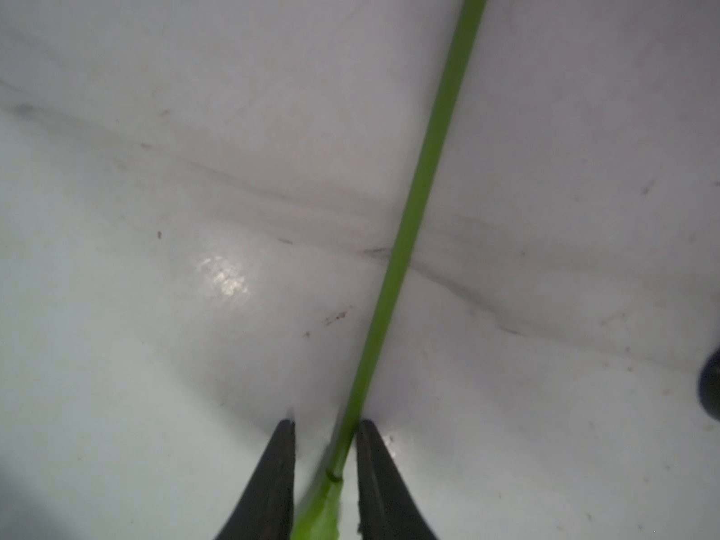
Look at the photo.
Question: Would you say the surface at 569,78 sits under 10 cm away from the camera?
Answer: Yep

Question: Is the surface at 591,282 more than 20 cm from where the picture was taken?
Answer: Nope

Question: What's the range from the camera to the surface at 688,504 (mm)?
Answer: The surface at 688,504 sits about 108 mm away.

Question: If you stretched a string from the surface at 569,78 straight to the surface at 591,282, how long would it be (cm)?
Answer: They're about 4.8 cm apart.

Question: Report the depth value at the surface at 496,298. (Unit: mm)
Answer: Roughly 88 mm from the viewpoint.

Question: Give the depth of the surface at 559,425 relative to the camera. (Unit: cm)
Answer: 9.9 cm, roughly.

